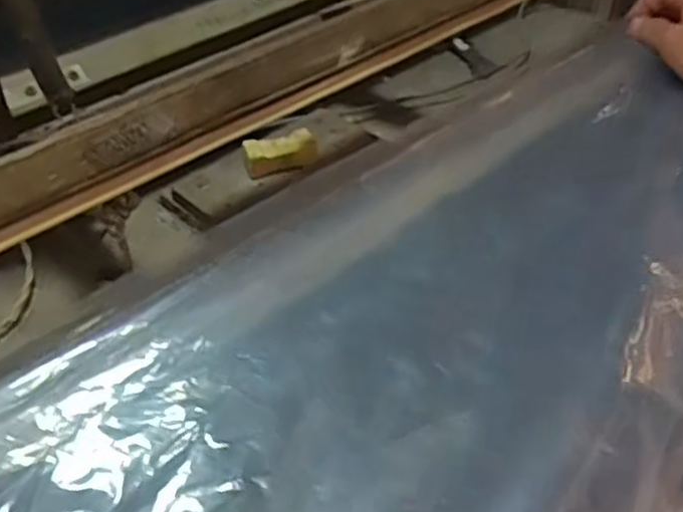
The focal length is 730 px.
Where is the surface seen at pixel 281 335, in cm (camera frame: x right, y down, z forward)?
(-3.4, 4.5, 40.5)

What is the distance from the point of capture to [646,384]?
1.240 ft

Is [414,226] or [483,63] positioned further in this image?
[483,63]

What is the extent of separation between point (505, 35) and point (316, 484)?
21.54 inches

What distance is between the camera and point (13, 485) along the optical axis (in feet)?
1.06

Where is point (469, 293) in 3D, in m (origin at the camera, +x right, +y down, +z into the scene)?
(0.075, 0.022, 0.440)

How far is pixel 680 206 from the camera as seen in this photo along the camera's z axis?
0.51 meters

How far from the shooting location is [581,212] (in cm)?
50.3

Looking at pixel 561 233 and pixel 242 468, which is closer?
pixel 242 468

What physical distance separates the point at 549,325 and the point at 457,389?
0.07 metres

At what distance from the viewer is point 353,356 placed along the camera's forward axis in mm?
400

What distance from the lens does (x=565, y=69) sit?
2.043 ft

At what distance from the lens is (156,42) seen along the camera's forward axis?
0.56 m

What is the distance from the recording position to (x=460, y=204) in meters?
0.49

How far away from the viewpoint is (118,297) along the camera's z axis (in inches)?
15.56

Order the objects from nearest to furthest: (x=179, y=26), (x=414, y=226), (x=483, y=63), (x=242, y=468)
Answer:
(x=242, y=468), (x=414, y=226), (x=179, y=26), (x=483, y=63)

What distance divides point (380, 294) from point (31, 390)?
20.1 cm

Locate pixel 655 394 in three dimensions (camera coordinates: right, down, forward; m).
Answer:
(0.154, 0.068, 0.375)

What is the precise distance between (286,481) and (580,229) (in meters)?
0.27

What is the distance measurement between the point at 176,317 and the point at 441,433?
0.15 metres

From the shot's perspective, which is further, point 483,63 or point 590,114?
point 483,63

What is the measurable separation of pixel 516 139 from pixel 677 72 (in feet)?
0.47

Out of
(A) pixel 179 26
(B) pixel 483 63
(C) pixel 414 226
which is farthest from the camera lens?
(B) pixel 483 63
